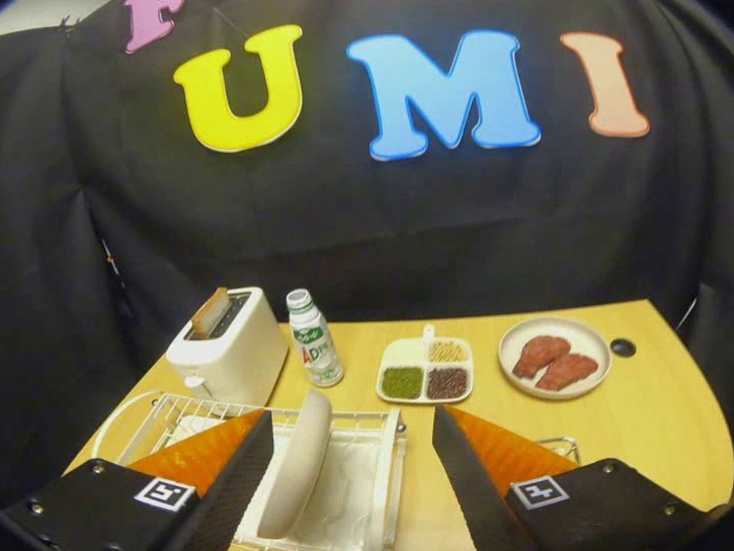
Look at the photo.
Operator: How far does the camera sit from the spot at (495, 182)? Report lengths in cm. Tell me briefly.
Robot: Looking through the camera, the spot at (495, 182) is about 60.0 cm away.
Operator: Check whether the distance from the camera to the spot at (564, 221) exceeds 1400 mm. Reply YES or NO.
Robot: NO.
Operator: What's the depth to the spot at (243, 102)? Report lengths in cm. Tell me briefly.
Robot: Seen from the camera, the spot at (243, 102) lies at a depth of 56.2 cm.
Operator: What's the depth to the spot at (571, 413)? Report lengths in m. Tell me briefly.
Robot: The z-distance from the camera to the spot at (571, 413) is 0.390 m.
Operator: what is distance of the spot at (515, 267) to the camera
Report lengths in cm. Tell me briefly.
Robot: The spot at (515, 267) lies at roughly 67.5 cm from the camera.
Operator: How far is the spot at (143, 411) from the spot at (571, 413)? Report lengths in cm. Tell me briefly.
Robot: Going straight from the spot at (143, 411) to the spot at (571, 413) covers 76.1 cm.
